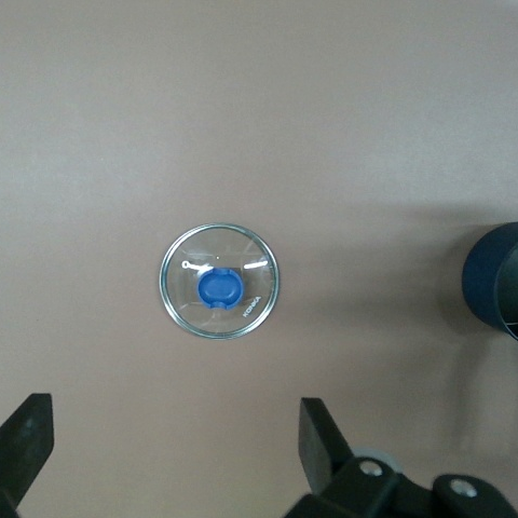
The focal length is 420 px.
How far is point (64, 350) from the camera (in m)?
0.64
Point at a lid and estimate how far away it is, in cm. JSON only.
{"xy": [220, 282], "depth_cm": 54.3}
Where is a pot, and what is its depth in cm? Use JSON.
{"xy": [508, 287], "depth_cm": 59.9}
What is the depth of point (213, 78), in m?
0.58
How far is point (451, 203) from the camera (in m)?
0.59
